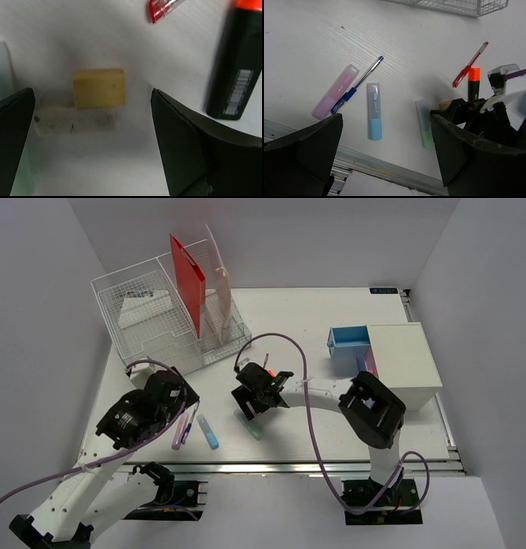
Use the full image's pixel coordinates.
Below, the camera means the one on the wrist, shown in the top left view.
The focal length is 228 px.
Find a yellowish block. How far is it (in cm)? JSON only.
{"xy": [99, 88], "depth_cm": 14.2}
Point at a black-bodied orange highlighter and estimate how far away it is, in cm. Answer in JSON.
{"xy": [247, 49], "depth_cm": 13.1}
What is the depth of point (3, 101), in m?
0.115
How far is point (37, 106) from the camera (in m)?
0.156
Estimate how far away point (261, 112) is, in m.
0.162
